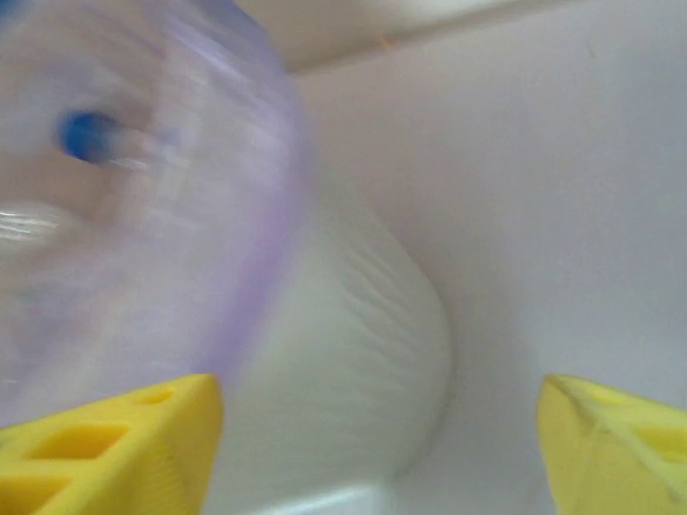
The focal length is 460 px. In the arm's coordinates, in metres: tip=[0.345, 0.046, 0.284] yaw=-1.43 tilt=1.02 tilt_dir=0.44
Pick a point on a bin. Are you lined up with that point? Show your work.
Bin: at (341, 350)
Where the gripper would land if lowered straight down: (553, 452)
Error right in the picture: about -0.061 m
Error up in the picture: about 0.036 m
Picture right, in the arm's axes = (cos(yaw), sin(yaw)) = (cos(-1.43), sin(-1.43)) = (0.140, -0.990)
Picture up, in the arm's axes = (-sin(yaw), cos(yaw)) = (0.990, 0.140)
Move = error right * picture right + error up * picture up = -0.061 * (0.140, -0.990) + 0.036 * (0.990, 0.140) = (0.027, 0.065) m
New position = tip + move = (0.345, 0.046) + (0.027, 0.065) = (0.372, 0.111) m
Length of the move = sqrt(0.027^2 + 0.065^2) = 0.070 m
Lined up (within 0.02 m)? 0.070 >= 0.02, so no
